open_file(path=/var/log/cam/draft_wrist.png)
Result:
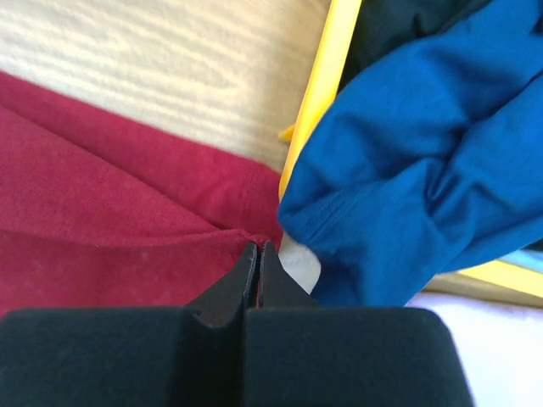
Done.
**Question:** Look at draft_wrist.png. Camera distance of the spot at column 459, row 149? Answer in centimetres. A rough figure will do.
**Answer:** ~14 centimeters

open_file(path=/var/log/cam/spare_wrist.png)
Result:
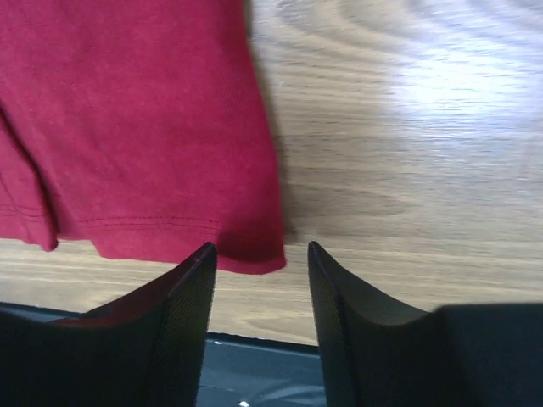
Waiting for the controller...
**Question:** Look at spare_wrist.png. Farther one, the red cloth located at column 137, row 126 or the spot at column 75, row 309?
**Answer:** the spot at column 75, row 309

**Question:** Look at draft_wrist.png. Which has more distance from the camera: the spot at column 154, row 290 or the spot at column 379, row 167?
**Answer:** the spot at column 154, row 290

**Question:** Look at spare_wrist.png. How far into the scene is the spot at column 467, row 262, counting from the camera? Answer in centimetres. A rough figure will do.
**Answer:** ~15 centimeters

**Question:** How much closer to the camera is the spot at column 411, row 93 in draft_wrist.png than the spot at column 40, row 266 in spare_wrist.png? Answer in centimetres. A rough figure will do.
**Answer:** 8 centimeters

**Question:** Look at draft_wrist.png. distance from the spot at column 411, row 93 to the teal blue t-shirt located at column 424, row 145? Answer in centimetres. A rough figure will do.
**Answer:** ~2 centimeters

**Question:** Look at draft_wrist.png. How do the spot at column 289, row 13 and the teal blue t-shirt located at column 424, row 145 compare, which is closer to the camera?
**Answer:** the teal blue t-shirt located at column 424, row 145

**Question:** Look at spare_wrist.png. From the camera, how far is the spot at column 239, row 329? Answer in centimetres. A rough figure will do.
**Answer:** ~22 centimeters

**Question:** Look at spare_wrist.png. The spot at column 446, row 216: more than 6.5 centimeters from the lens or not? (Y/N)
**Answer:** Y

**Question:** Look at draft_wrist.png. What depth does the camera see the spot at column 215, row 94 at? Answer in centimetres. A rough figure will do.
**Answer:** ~19 centimeters

